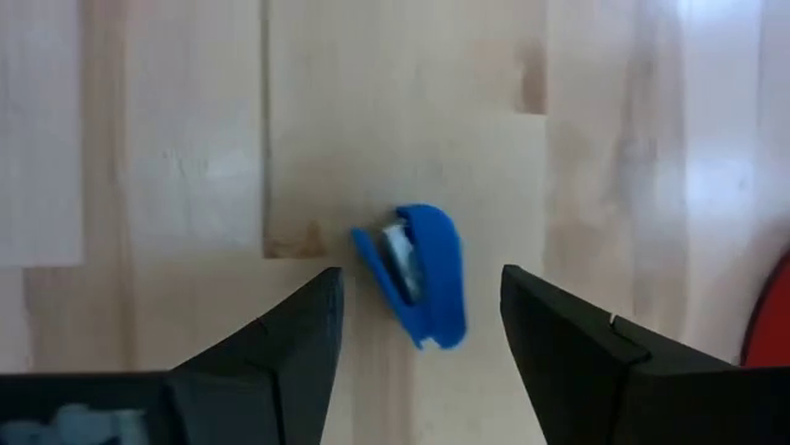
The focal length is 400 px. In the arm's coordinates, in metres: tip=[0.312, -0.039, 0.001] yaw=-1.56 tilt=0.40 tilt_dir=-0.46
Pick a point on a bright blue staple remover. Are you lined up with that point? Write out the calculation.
Bright blue staple remover: pixel (419, 275)
Where the gripper would land: (431, 290)
Error right in the picture: about -0.003 m
Error up in the picture: about 0.004 m
Picture right, in the arm's axes = (cos(yaw), sin(yaw)) = (cos(-1.56), sin(-1.56)) = (0.011, -1.000)
Picture up, in the arm's axes = (-sin(yaw), cos(yaw)) = (1.000, 0.011)
Move = error right * picture right + error up * picture up = -0.003 * (0.011, -1.000) + 0.004 * (1.000, 0.011) = (0.004, 0.003) m
New position = tip + move = (0.312, -0.039) + (0.004, 0.003) = (0.316, -0.036) m
Distance to move = sqrt(0.004^2 + 0.003^2) = 0.005 m
Lined up (within 0.02 m)? 0.005 < 0.02, so yes
